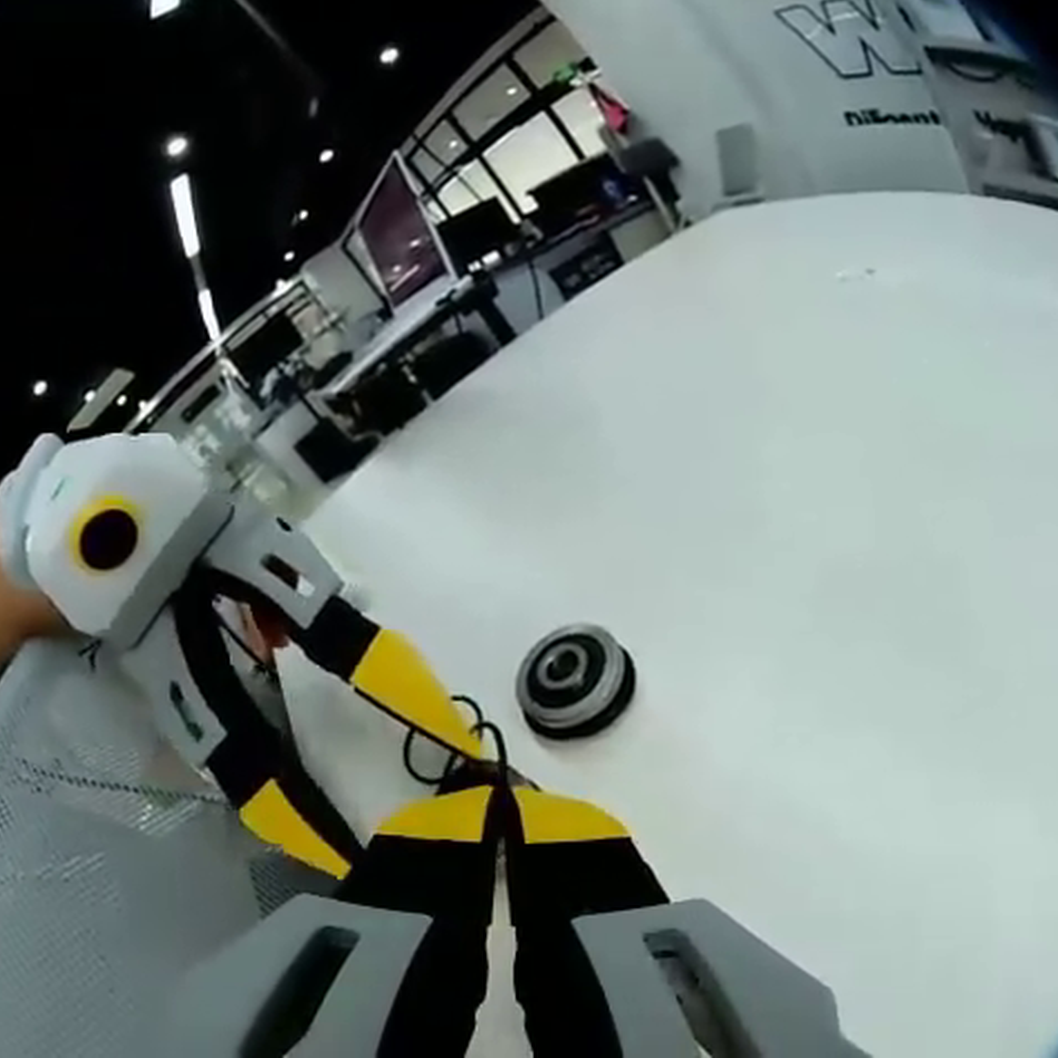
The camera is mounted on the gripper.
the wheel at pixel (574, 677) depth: 6.2 in
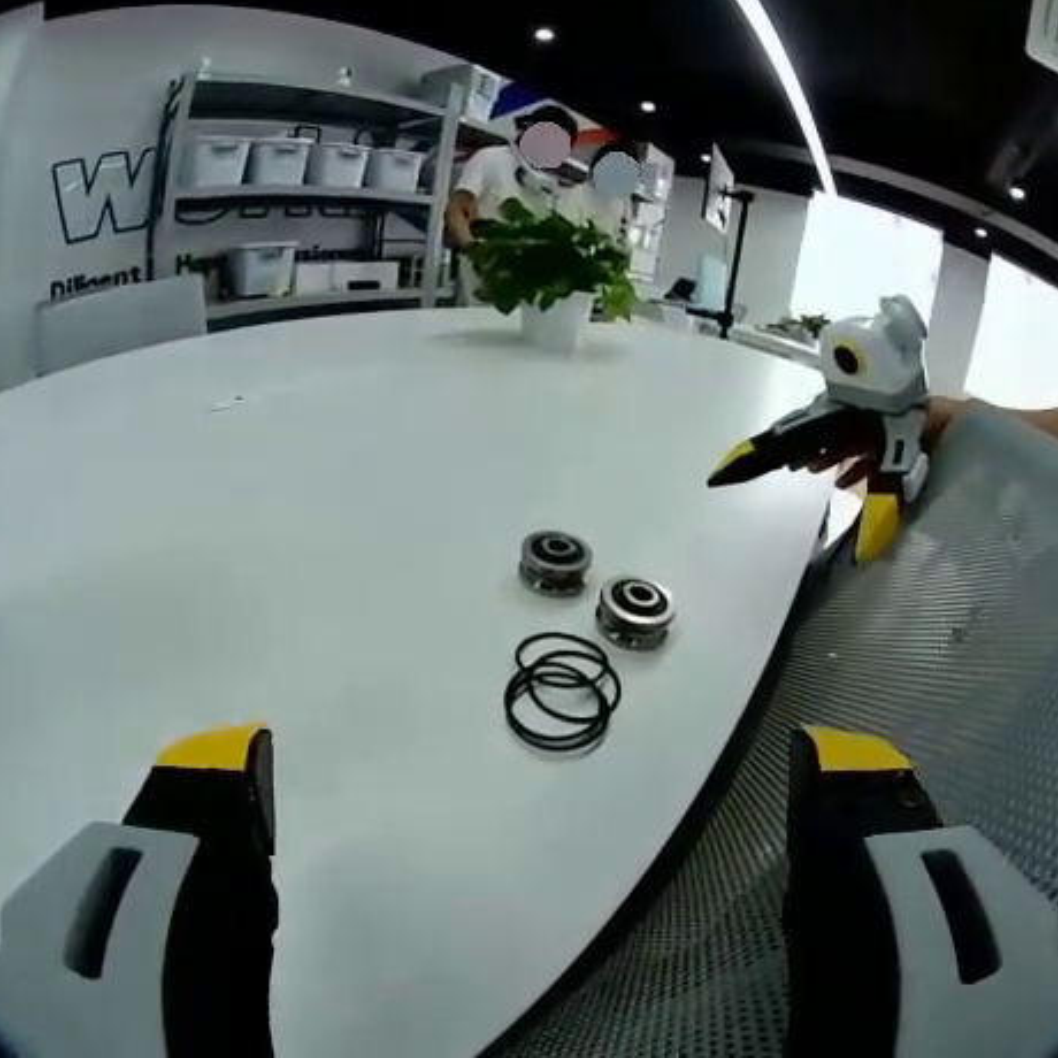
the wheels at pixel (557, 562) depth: 10.7 in
